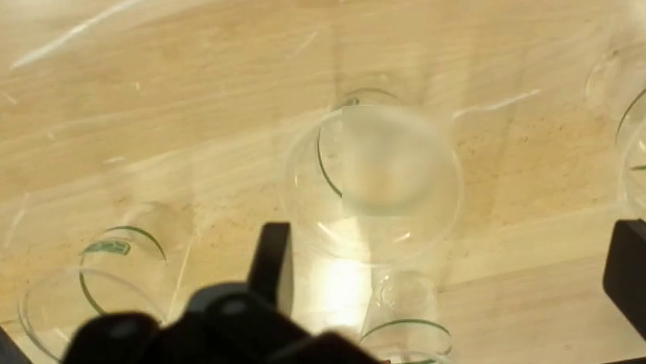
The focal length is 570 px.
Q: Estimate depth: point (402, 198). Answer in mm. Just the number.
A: 418
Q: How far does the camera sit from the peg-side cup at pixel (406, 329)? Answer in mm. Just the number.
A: 413
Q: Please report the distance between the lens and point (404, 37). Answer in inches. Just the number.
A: 14.2
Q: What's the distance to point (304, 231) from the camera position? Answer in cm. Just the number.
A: 44.3
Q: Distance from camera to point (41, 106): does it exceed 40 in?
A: No.
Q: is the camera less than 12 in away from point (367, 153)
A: No.
